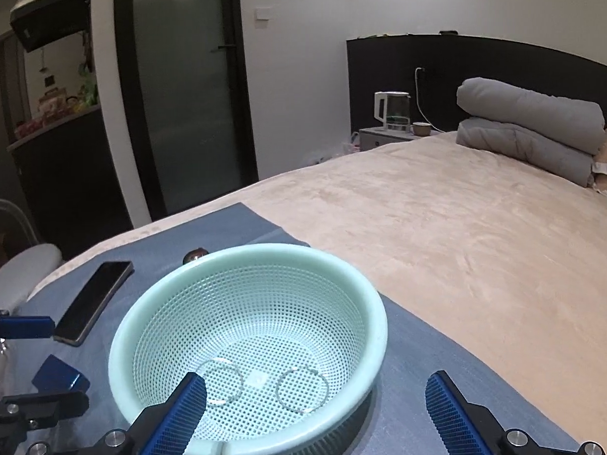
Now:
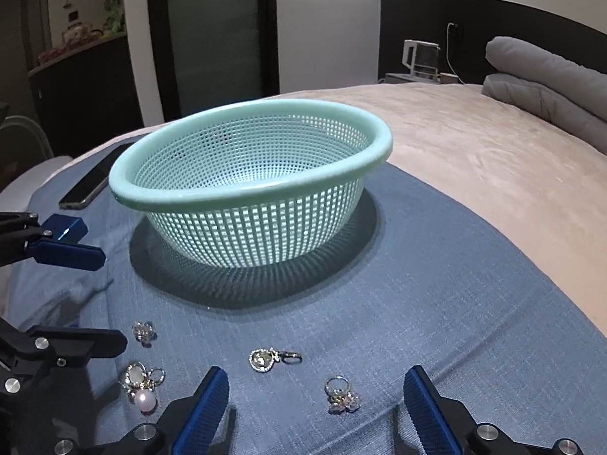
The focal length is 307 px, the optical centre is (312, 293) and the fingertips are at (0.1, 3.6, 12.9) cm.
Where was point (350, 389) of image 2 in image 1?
out of view
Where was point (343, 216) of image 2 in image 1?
[344, 408]
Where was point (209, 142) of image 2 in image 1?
[201, 297]
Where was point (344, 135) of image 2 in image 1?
[339, 297]
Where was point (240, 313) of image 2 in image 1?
out of view
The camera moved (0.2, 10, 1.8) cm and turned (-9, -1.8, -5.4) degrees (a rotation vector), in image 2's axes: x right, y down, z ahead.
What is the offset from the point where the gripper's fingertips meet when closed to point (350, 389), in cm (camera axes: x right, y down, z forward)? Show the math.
Same point in image 1: out of view, so can't triangulate
Estimated depth ~ 14.6 cm
Right of the camera ~ 1.9 cm
Down from the camera ~ 4.8 cm
From the fingertips = (right, down, depth) - fingertips = (1.9, 4.8, 14.6) - (0.1, 3.6, 12.9) = (1.8, 1.2, 1.7) cm
Would the fingertips close on that exact spot? maybe
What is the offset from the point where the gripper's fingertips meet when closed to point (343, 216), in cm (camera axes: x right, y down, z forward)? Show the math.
Same point in image 1: (344, 408)
Lens distortion: small
Without the rotation = (344, 408) rotated by (9, 1.8, 5.4) degrees = (344, 359)
Parallax in y = 359 - 216 = 143 px
Pixels from centre = 359 - 293 = 66 px
Depth = (focal length * move down - pixels from centre * move ahead) / parallax = (307 * 10 - 66 * 1.8) / 143 = (3070 - 118.8) / 143 = 2951.2 / 143 = 20.6 cm
Right of the camera ~ 2.2 cm
Down from the camera ~ -5.3 cm
From the fingertips = (right, down, depth) - fingertips = (2.2, -5.3, 20.6) - (0.1, 3.6, 12.9) = (2.1, -8.9, 7.7) cm
Would the fingertips close on that exact spot? no
